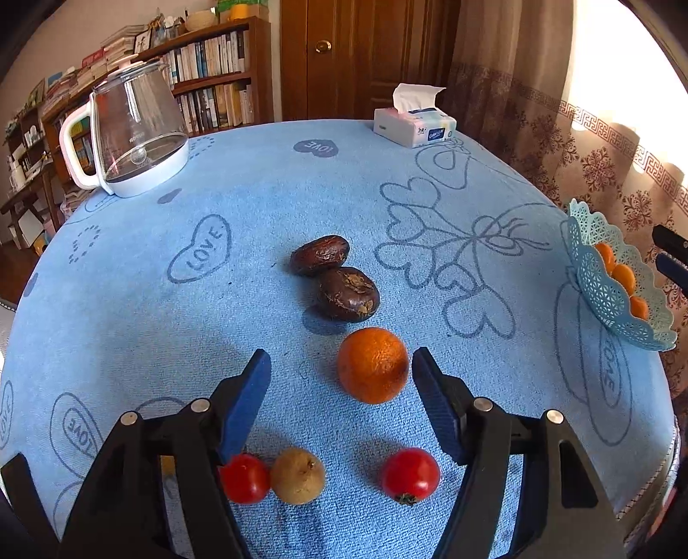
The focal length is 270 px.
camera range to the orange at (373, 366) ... 11.3 centimetres
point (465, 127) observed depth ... 82.2 centimetres
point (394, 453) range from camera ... 11.1 centimetres
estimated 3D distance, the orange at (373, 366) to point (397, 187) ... 22.6 centimetres
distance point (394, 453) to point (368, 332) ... 6.5 centimetres
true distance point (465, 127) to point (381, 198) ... 88.4 centimetres
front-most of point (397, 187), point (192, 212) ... point (192, 212)
